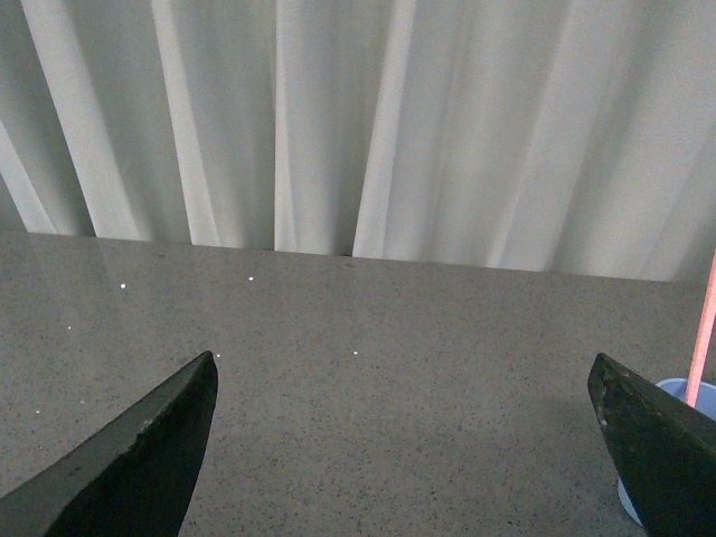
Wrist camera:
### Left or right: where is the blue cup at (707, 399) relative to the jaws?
right

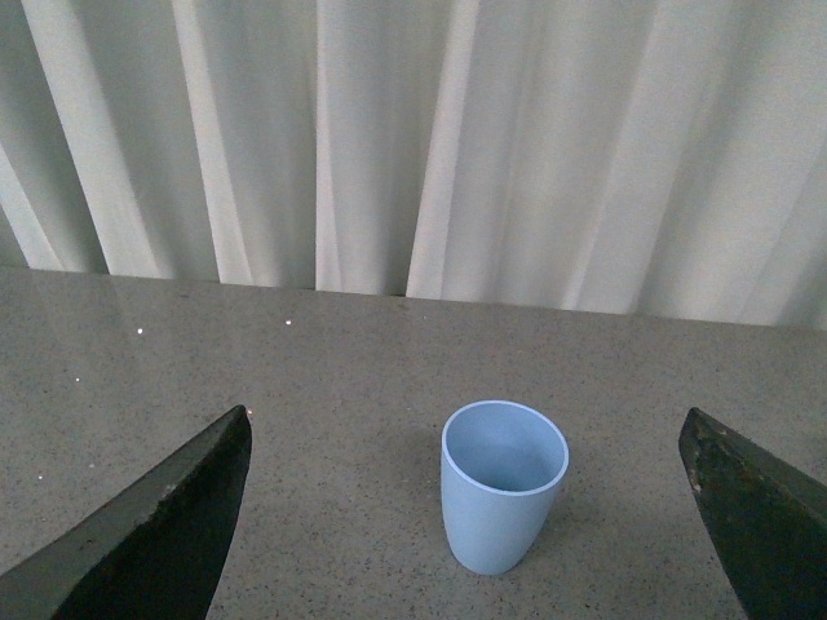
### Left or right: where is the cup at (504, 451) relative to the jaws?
right

